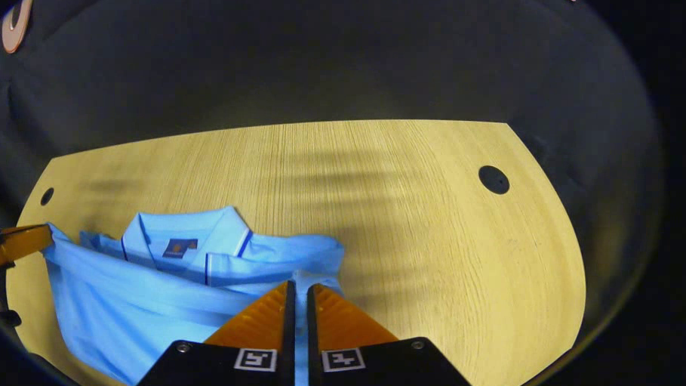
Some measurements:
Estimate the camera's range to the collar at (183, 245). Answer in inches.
8.4 in

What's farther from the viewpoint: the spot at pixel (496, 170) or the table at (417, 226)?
the spot at pixel (496, 170)

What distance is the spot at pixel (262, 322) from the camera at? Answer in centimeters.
9.4 cm

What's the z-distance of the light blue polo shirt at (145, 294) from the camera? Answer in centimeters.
15.3 cm

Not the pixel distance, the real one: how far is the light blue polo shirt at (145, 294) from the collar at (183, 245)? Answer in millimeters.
79 mm

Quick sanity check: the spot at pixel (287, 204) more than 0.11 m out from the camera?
yes

